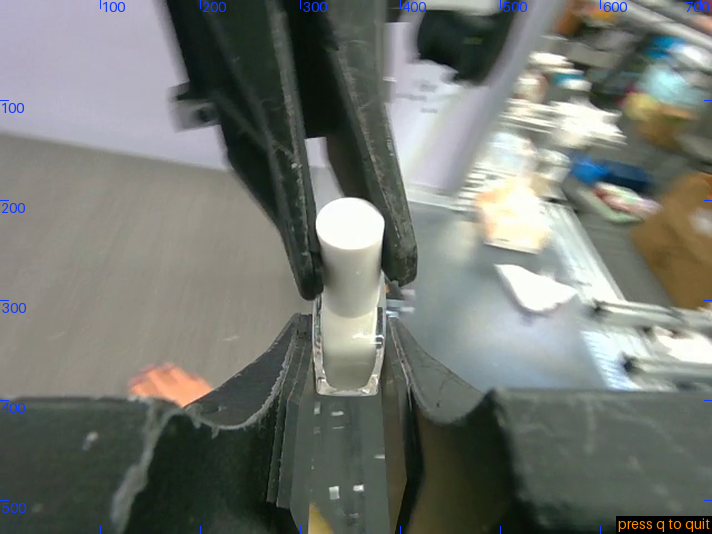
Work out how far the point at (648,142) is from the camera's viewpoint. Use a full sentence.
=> Seen from the camera, the point at (648,142) lies at a depth of 151.1 in.
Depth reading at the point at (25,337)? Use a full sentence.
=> In camera coordinates, the point at (25,337) has a depth of 19.0 in.
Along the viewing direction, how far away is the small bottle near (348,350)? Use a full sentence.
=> The camera sees the small bottle near (348,350) at a depth of 4.7 in.
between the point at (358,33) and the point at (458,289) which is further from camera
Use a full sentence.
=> Of the point at (358,33) and the point at (458,289), the more remote from the camera is the point at (458,289).
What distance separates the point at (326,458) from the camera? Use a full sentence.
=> From where the picture was taken, the point at (326,458) is about 18.8 in away.
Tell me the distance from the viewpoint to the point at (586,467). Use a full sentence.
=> The estimated depth of the point at (586,467) from the camera is 1.2 in.
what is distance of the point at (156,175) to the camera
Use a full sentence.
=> In camera coordinates, the point at (156,175) has a depth of 28.5 in.
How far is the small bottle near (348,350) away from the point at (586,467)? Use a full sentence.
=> The direct distance between the small bottle near (348,350) and the point at (586,467) works out to 3.6 in.
